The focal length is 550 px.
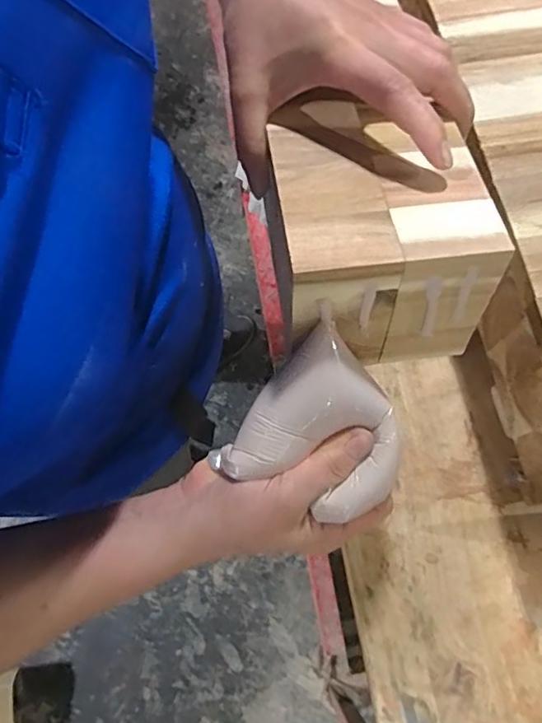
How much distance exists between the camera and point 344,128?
0.298 m

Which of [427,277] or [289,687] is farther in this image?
[289,687]

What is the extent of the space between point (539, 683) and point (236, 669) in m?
0.877

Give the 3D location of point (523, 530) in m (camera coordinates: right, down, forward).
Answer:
(0.209, 0.140, 0.453)

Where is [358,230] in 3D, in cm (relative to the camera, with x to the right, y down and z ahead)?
(4.1, -6.2, 25.7)

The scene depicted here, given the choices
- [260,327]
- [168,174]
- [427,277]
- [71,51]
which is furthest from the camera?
[260,327]

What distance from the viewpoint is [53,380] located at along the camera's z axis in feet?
0.740

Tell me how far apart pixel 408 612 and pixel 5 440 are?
13.70 inches

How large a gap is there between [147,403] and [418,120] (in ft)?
0.781

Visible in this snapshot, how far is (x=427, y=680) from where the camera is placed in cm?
41.5

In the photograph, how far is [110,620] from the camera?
118.0 cm

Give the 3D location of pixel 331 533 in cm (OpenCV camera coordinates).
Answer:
(3.4, 9.5, 30.3)

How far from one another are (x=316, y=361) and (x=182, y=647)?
1.091 metres

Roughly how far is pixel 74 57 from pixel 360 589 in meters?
0.406

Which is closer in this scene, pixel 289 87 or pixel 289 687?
pixel 289 87

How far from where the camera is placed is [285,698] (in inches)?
44.16

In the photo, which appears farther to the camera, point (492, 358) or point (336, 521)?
point (492, 358)

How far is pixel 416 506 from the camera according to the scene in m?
0.460

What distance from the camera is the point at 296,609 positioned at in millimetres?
1175

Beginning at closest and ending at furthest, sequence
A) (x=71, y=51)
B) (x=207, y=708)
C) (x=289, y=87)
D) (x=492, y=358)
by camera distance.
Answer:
(x=71, y=51) < (x=289, y=87) < (x=492, y=358) < (x=207, y=708)

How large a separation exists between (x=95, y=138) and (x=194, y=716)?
1204 millimetres

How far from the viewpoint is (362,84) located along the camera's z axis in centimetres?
26.4

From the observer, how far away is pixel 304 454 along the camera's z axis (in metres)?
0.288
